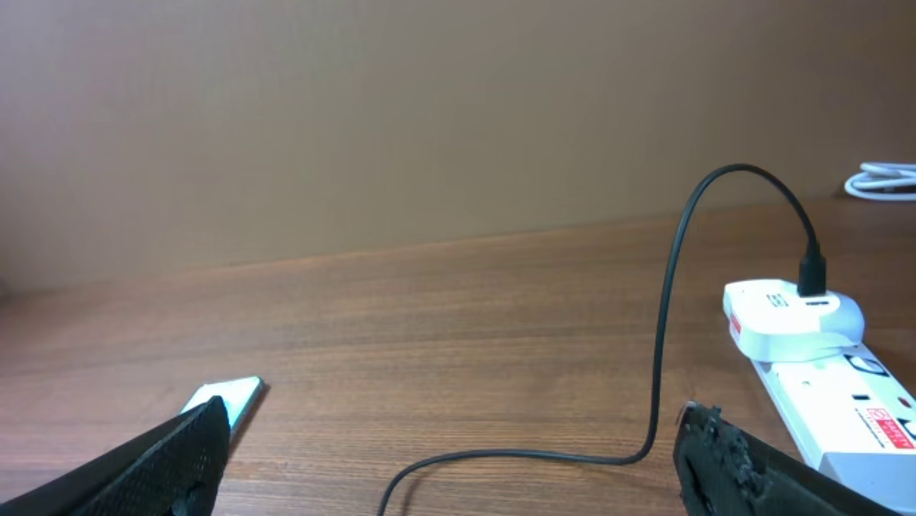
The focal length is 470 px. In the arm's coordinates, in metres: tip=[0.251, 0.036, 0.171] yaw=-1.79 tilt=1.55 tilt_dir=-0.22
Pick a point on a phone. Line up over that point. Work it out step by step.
Phone: at (239, 392)
Where the gripper would land: below the image
Offset right in the image: about -0.235 m
Offset up in the image: about 0.254 m
Image right, in the arm's axes = (cos(yaw), sin(yaw)) = (cos(-1.79), sin(-1.79)) = (-0.217, -0.976)
Image up, in the arm's axes = (-sin(yaw), cos(yaw)) = (0.976, -0.217)
Move = offset right * image right + offset up * image up = -0.235 * (-0.217, -0.976) + 0.254 * (0.976, -0.217) = (0.299, 0.174) m
New position = tip + move = (0.251, 0.036) + (0.299, 0.174) = (0.550, 0.210) m
Distance to move = sqrt(0.299^2 + 0.174^2) = 0.346 m
Lined up before the move (within 0.02 m)? 0.346 >= 0.02, so no
